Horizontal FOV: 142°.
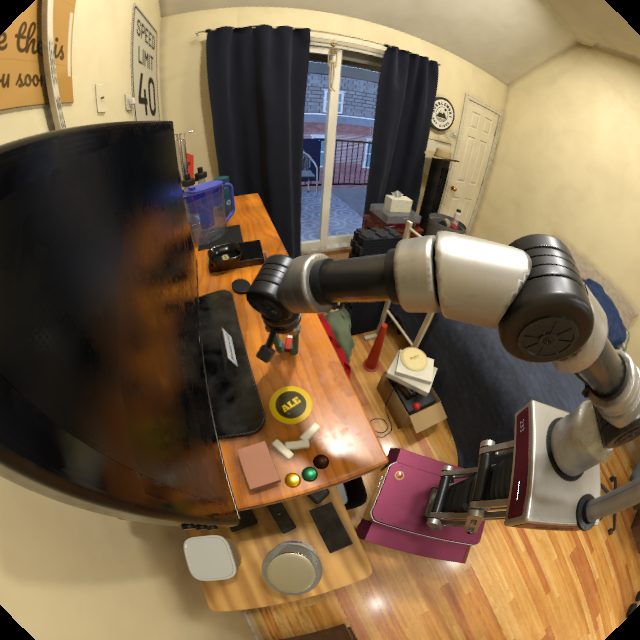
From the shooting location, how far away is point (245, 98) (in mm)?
1306

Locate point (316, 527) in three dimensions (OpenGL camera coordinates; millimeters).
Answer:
(-10, -591, -569)

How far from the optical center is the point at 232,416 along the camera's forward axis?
1.628 ft

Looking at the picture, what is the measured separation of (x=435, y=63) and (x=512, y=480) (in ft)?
9.233

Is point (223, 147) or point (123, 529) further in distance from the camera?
point (223, 147)

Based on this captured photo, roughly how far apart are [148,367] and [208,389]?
0.310 m

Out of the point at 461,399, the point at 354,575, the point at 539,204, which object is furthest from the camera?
the point at 539,204

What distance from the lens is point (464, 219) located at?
290.2 centimetres

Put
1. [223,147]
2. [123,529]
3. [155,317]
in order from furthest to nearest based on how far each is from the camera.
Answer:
[223,147] > [123,529] > [155,317]

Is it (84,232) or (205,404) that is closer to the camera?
(84,232)

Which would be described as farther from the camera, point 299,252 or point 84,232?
point 299,252

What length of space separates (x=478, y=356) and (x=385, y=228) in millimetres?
944

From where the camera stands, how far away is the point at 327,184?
6.916ft

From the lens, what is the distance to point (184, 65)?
0.977 meters

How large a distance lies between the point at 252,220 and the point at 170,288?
955 millimetres

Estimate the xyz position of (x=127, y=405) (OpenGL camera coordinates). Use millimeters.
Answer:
(-142, -63, -146)

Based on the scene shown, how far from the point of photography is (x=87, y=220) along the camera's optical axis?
0.123m

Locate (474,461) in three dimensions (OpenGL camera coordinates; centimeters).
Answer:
(91.8, -84.1, -118.1)

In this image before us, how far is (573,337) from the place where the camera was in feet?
0.494

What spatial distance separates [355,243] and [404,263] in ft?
4.431

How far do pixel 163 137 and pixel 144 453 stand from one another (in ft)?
1.933

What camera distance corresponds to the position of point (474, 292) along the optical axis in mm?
190

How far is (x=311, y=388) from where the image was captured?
57.7 cm
